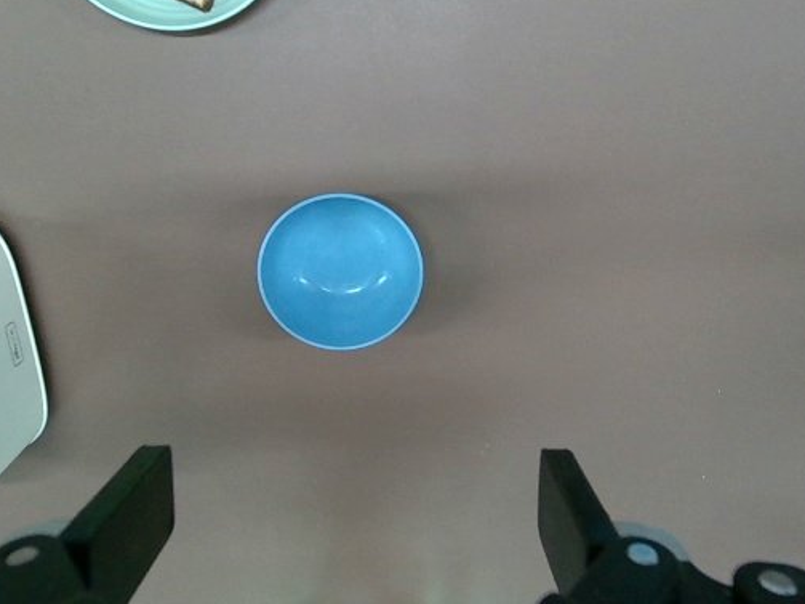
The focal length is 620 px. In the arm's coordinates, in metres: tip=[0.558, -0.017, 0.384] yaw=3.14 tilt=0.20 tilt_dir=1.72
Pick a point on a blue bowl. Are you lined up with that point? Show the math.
Blue bowl: pixel (338, 260)
Spot straight below the gripper: (371, 174)
Offset right in the image ≈ -0.031 m
Offset up in the image ≈ -0.074 m
Image right, in the arm's axes = (cos(yaw), sin(yaw)) = (cos(3.14), sin(3.14)) = (-1.000, 0.002)
Image up, in the arm's axes = (-sin(yaw), cos(yaw)) = (-0.002, -1.000)
Move = offset right · image right + offset up · image up = -0.031 · (-1.000, 0.002) + (-0.074) · (-0.002, -1.000) = (0.031, 0.074) m
Target = tip + move = (0.558, -0.017) + (0.031, 0.074) = (0.589, 0.057) m
Length of the move = √(0.031² + 0.074²) = 0.080 m
Lined up (within 0.02 m)? 0.080 ≥ 0.02, so no
